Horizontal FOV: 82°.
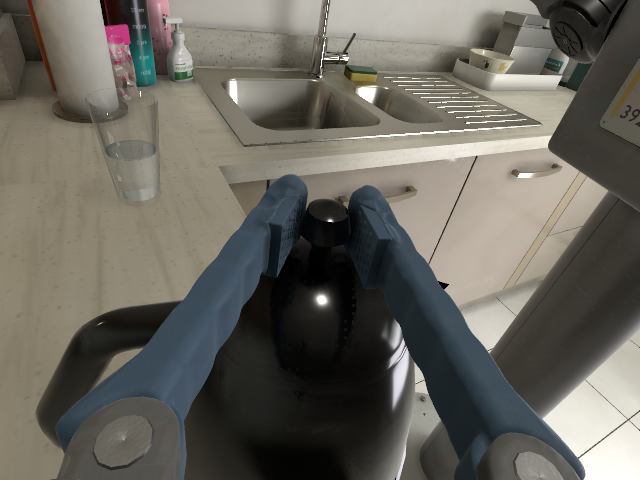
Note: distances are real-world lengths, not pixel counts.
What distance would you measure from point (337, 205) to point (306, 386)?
0.250 ft

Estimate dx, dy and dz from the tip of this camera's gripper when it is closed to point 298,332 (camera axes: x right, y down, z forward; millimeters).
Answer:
(-12, 52, -22)

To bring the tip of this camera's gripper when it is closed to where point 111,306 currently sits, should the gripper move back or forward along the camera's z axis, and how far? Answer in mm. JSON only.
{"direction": "forward", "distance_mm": 206}

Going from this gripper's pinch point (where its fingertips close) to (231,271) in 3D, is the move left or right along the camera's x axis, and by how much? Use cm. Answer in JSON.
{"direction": "left", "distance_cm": 2.9}

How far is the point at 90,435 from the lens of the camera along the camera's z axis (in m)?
0.064

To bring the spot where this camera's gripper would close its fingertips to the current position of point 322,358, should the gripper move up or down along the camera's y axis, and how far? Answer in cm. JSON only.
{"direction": "down", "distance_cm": 6.2}

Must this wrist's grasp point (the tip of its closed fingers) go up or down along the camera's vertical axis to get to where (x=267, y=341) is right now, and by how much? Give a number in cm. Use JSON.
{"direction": "down", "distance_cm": 5.6}

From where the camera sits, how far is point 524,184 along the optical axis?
118.8 cm

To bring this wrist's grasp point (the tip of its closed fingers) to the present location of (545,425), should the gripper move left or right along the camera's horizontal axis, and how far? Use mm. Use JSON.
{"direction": "right", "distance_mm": 48}

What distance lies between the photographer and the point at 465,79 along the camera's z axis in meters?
1.417

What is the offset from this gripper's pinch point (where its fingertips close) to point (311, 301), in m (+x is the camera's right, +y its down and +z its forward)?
(-0.006, 0.040, -0.015)

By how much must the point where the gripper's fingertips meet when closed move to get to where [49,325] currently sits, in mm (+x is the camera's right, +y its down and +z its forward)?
(-263, 96, 179)

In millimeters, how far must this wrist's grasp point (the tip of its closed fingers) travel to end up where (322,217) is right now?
24

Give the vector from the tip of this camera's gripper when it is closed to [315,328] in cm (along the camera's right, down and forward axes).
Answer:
(-0.4, 5.1, -2.1)

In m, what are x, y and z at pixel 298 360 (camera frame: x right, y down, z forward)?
(-0.009, 0.049, 0.151)

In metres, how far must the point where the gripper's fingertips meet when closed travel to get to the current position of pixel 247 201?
0.579

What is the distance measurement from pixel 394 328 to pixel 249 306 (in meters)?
0.067

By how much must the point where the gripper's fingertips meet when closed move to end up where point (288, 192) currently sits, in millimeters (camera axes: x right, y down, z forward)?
(-16, -6, -21)

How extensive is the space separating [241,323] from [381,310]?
0.208 feet

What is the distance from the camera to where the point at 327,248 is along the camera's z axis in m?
0.164
